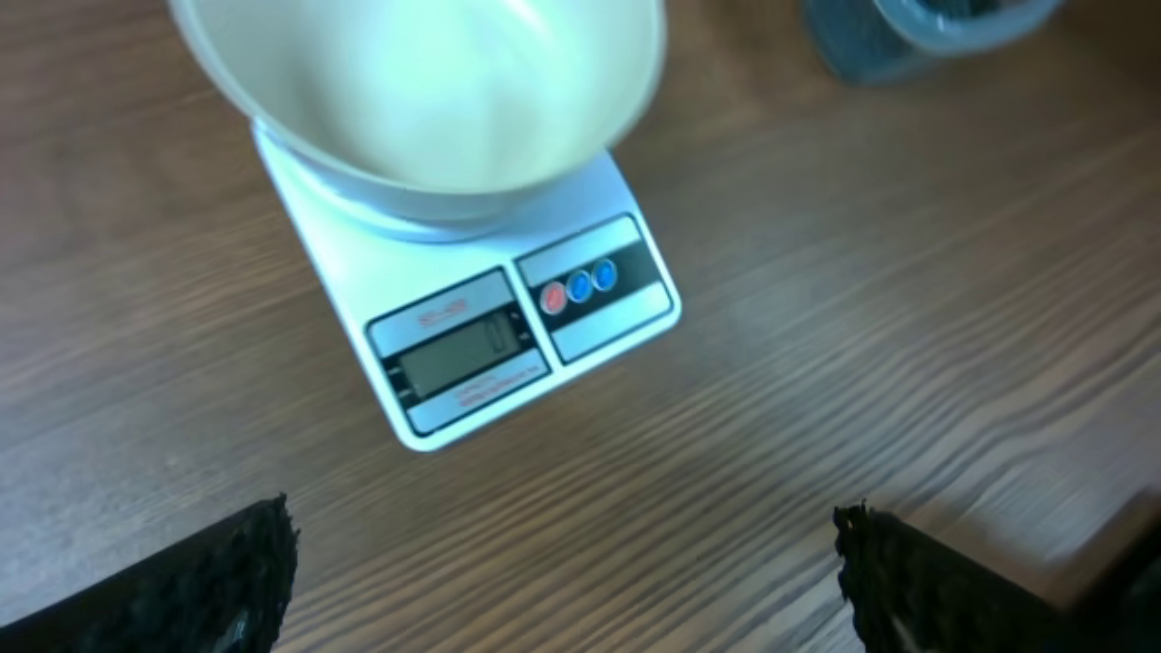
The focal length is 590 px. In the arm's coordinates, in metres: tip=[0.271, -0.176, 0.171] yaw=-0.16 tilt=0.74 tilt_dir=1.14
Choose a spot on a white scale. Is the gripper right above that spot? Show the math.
White scale: at (481, 318)
Going straight down, the gripper lands at: (484, 497)
Offset right in the image: about -0.006 m
Offset up in the image: about 0.079 m
Image right, in the arm's axes = (cos(yaw), sin(yaw)) = (cos(-0.16), sin(-0.16)) = (0.987, -0.159)
Image up, in the arm's axes = (-sin(yaw), cos(yaw)) = (0.159, 0.987)
Move = offset right * image right + offset up * image up = -0.006 * (0.987, -0.159) + 0.079 * (0.159, 0.987) = (0.007, 0.079) m
New position = tip + move = (0.271, -0.176) + (0.007, 0.079) = (0.278, -0.097) m
Length of the move = sqrt(0.007^2 + 0.079^2) = 0.079 m
Lined up (within 0.02 m)? 0.079 >= 0.02, so no
